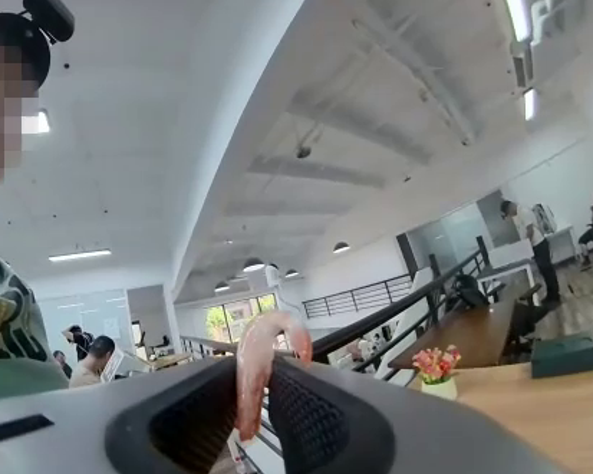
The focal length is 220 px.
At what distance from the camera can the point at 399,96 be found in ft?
10.070

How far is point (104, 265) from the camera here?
148.93 inches

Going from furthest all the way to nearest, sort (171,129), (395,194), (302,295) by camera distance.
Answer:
(302,295) > (395,194) > (171,129)

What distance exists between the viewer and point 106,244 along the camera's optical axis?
4.012m

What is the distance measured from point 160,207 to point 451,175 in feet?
24.057

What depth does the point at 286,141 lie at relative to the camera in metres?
3.632

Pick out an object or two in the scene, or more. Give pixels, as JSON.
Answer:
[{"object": "pink shrimp", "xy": [259, 366]}]

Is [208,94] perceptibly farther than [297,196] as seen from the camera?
No

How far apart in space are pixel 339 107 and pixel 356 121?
0.561 m

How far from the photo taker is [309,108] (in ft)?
9.704

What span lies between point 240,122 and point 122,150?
2.575 meters

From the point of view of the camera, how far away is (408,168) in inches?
235.96

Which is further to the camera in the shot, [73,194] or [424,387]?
[73,194]

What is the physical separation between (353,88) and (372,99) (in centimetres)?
45.9

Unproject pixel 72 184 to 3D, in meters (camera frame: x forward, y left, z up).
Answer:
(2.352, 3.547, 0.952)

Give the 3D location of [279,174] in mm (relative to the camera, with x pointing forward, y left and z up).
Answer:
(4293, 326, 1260)

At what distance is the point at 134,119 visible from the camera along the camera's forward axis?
2058mm

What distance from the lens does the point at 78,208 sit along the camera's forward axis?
2.849 metres
